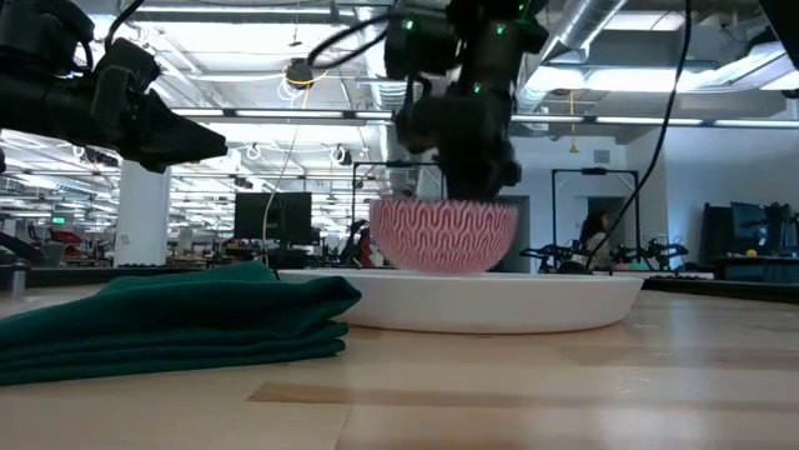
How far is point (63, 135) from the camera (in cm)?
38.9
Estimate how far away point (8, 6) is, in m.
0.384
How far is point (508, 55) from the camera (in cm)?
37.2
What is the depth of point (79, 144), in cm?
42.0
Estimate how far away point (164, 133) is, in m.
0.408
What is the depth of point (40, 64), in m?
0.392
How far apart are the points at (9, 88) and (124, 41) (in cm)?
10.6
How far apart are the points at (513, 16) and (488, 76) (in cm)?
8.5
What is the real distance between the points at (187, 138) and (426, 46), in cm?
25.5
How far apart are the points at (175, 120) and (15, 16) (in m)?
0.161
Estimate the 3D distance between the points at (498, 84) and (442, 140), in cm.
8.0
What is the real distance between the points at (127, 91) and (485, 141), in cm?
30.3
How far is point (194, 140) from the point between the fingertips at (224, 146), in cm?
3.9
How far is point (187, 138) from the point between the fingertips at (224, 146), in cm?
4.4
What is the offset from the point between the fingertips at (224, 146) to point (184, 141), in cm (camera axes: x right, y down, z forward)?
-2.3, 0.3, -4.1
